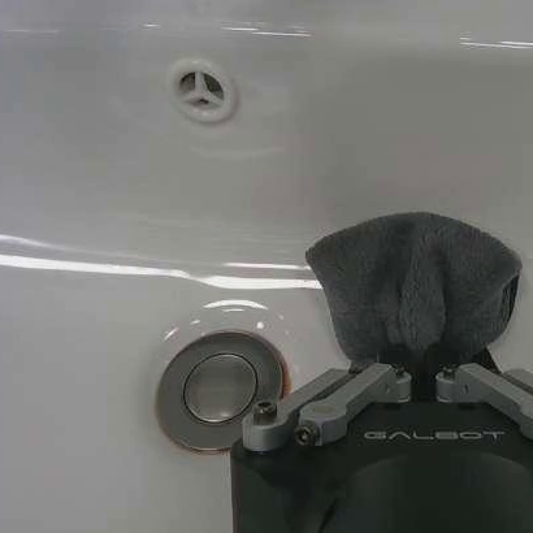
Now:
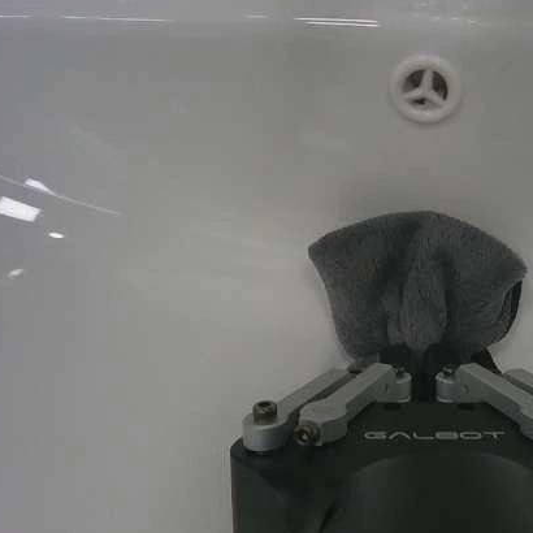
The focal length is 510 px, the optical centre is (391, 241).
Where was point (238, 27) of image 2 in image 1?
[4, 35]
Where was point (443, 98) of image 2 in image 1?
[221, 98]
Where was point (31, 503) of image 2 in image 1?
out of view
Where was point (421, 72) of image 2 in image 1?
[193, 74]
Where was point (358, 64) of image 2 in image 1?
[131, 69]
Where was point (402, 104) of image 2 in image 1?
[184, 107]
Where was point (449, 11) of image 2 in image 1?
[217, 12]
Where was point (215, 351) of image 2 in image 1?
[35, 355]
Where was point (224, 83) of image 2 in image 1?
[1, 92]
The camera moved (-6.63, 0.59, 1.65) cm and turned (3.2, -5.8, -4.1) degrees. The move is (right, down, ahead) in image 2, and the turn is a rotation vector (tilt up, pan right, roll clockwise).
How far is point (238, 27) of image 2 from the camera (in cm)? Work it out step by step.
Same point in image 1: (4, 35)
Lens distortion: small
Corrected for the turn = (4, 35) rotated by (-3.2, 5.8, 4.1) degrees = (100, 57)
Disparity in x = 100 − 238 = -138 px
Pixels from centre = 100 − 391 = -291 px
Depth = (focal length × move right − pixels from centre × move ahead) / disparity = (510 × (-6.63) − (-291) × 1.65) / (-138) = (-3381.3 − (-480.15)) / (-138) = -2901.15 / (-138) = 21.0 cm
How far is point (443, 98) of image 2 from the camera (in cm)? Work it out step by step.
Same point in image 1: (221, 98)
Lens distortion: small
Corrected for the turn = (221, 98) rotated by (-3.2, 5.8, 4.1) degrees = (288, 122)
Disparity in x = 288 − 443 = -155 px
Pixels from centre = 288 − 391 = -103 px
Depth = (focal length × move right − pixels from centre × move ahead) / disparity = (510 × (-6.63) − (-103) × 1.65) / (-155) = (-3381.3 − (-169.95)) / (-155) = -3211.35 / (-155) = 20.7 cm
